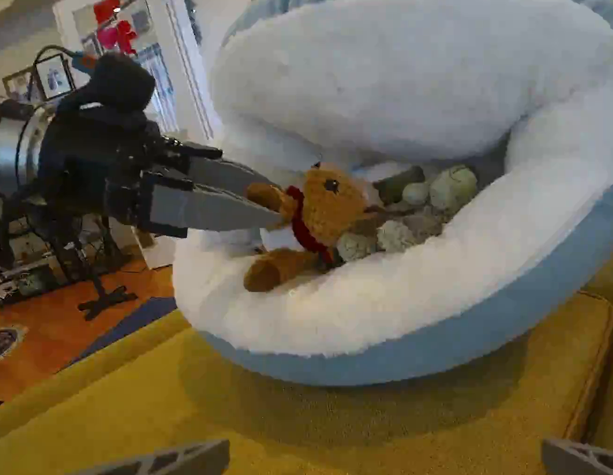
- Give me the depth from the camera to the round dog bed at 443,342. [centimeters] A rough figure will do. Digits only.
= 29
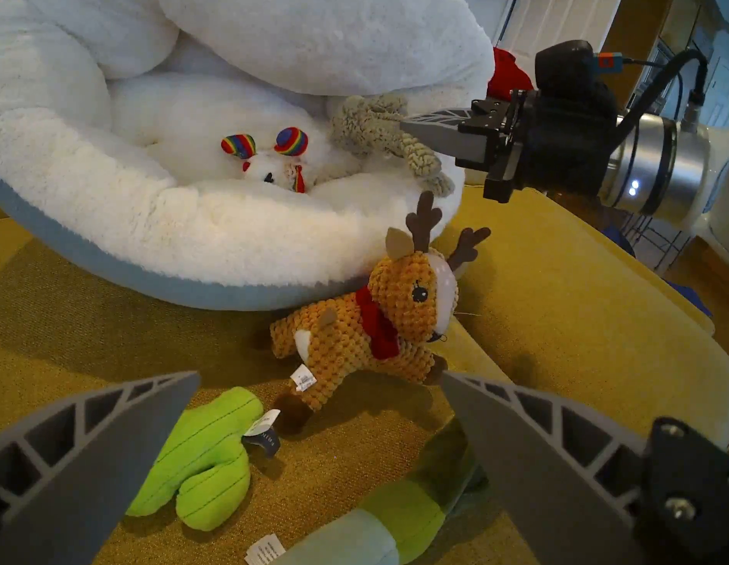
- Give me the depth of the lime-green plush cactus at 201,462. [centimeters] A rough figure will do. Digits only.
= 20
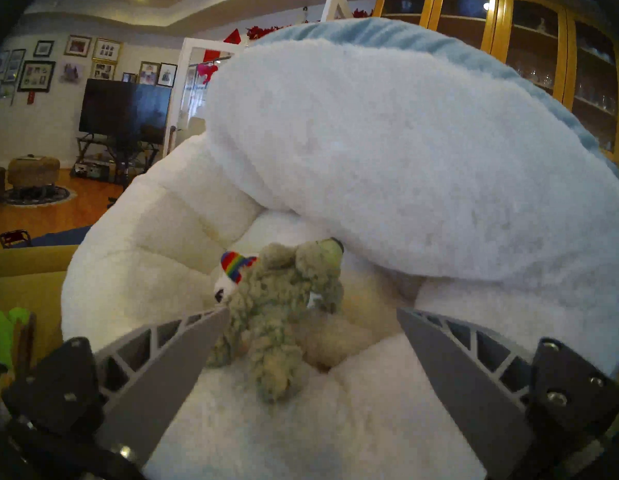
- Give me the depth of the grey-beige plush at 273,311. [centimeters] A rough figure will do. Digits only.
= 16
